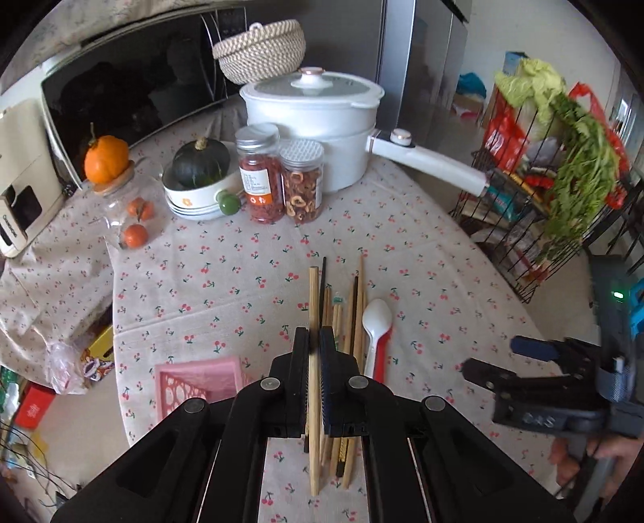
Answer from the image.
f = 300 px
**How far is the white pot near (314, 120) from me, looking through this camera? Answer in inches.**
11.4

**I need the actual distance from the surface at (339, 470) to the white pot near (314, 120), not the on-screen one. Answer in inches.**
16.5

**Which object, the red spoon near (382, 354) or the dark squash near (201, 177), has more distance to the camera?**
dark squash

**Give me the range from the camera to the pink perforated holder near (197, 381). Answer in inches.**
7.7

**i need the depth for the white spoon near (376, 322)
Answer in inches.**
11.1

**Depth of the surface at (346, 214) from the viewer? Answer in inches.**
15.6

